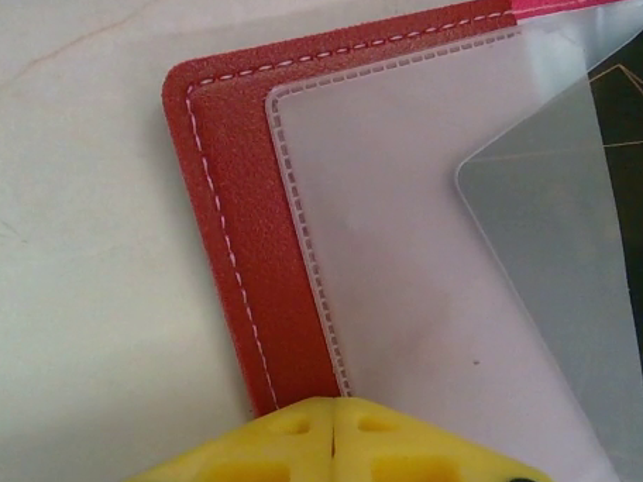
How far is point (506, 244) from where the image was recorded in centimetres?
9.8

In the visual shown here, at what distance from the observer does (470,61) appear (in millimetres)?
91

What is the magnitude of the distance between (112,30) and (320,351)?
0.190 feet

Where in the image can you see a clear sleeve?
(396, 247)

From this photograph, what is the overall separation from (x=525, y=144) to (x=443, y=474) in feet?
0.184

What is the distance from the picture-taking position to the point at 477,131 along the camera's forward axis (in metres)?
0.093

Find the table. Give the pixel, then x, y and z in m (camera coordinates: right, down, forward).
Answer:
(16,164), at (-0.042, -0.011, 0.077)

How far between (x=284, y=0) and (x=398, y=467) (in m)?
0.070

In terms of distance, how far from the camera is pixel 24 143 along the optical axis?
7.7 centimetres

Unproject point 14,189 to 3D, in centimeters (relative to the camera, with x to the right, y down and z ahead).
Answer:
(-4.3, -0.7, 7.7)

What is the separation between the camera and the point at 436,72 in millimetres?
89

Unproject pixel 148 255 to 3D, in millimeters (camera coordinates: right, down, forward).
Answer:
(-26, 2, 84)

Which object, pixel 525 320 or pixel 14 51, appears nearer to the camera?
pixel 14 51

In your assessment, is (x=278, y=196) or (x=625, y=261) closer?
(x=278, y=196)

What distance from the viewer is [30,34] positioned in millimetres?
75

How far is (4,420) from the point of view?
0.080 m

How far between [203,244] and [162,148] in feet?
0.051

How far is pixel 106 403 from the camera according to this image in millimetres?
84
